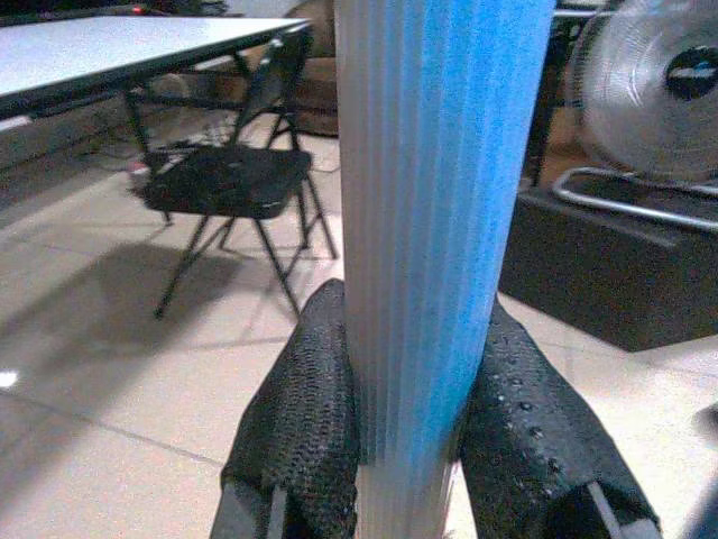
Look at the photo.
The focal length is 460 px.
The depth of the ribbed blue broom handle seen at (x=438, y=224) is 0.055 m.
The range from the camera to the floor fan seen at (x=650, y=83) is 0.967 m.
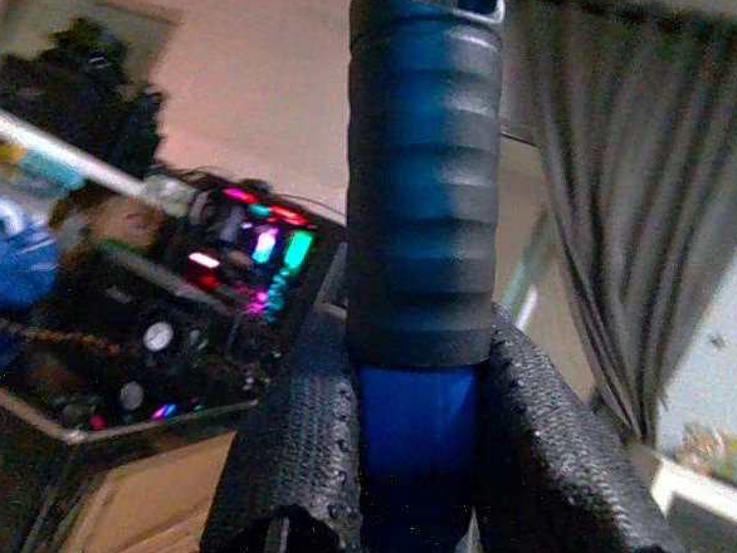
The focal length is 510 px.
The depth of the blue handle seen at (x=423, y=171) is 0.066 m.
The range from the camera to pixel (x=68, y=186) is 1.101 m.
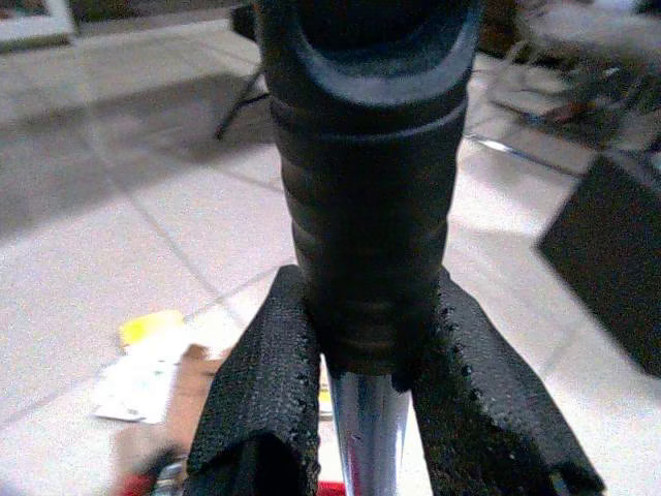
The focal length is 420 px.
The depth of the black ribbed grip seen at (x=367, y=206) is 0.056 m.
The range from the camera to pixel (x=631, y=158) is 0.874 m.
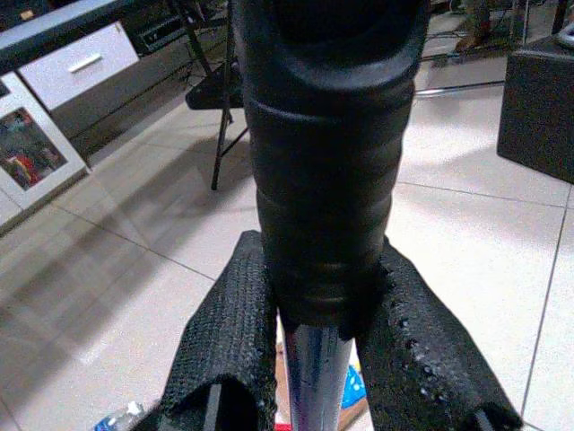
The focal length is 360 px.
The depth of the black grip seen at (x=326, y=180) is 0.056 m.
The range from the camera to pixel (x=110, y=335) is 0.972 m.
